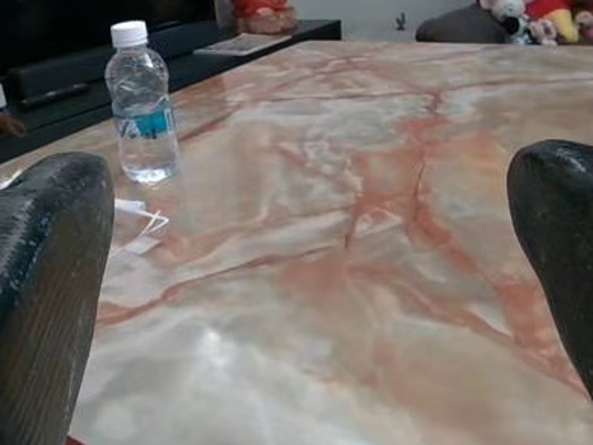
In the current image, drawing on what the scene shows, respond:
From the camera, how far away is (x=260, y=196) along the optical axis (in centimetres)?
50.4

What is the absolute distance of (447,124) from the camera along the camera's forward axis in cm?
63.1

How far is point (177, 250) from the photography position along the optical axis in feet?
1.42

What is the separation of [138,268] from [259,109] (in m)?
0.36

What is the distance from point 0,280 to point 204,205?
0.44 meters

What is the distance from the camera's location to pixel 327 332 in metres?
0.34

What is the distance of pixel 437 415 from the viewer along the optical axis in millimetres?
284

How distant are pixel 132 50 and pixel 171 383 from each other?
30.4cm

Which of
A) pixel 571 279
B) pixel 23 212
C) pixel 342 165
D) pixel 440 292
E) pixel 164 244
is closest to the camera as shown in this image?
pixel 23 212

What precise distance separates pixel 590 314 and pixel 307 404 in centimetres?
22.4

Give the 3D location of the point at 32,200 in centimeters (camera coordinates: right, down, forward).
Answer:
(-3.1, -0.3, 7.0)

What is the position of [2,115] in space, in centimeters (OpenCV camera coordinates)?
(-63.1, -22.8, 125.4)

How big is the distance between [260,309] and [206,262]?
69 millimetres

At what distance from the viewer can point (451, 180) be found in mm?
508

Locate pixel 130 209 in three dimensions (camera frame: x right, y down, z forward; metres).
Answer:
(-0.138, -0.011, 0.497)

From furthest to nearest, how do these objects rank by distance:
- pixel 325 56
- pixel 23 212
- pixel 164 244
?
pixel 325 56 → pixel 164 244 → pixel 23 212

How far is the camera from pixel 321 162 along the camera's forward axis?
0.56 metres

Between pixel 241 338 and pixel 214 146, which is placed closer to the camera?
pixel 241 338

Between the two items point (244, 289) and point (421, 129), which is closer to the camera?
point (244, 289)

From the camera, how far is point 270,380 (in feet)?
1.01

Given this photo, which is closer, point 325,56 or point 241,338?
point 241,338

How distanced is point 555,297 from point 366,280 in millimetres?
291

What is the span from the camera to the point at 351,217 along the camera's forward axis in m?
0.46
